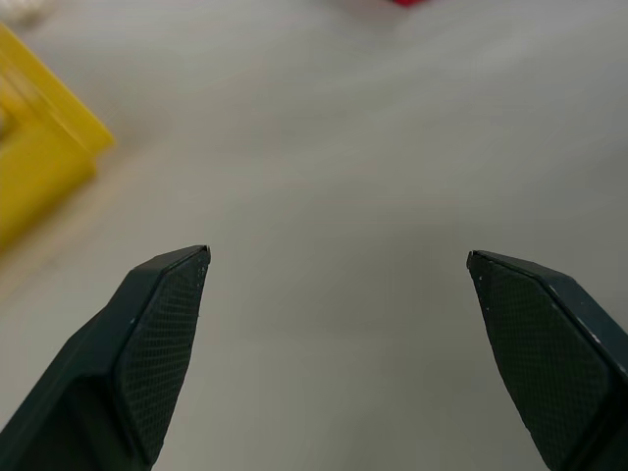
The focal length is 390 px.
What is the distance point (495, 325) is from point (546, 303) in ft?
0.068

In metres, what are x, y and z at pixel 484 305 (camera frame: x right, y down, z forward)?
(0.042, 0.016, 0.094)

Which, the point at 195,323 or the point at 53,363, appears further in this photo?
the point at 195,323

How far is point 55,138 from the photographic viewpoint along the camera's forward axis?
0.718 ft

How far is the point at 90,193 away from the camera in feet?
0.798

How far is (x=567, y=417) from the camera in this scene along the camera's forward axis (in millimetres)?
64

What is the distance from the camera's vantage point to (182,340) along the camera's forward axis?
0.080 m

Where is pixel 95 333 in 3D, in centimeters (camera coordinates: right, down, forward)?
(-3.4, 1.5, 6.1)

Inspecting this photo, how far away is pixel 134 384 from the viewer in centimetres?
6.1

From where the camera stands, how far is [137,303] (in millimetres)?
65

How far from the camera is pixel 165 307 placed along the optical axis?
0.232 feet

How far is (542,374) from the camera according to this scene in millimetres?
71

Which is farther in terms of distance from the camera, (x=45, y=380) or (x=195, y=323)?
(x=195, y=323)

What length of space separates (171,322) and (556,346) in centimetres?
7.0

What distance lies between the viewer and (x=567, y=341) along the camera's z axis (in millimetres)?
64

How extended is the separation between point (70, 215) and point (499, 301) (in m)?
0.242

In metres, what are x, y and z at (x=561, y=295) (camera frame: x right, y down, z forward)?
(0.044, 0.010, 0.068)

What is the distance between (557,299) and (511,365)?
2.0 centimetres

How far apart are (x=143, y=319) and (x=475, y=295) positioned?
0.264 ft

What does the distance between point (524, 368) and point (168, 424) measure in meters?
0.070
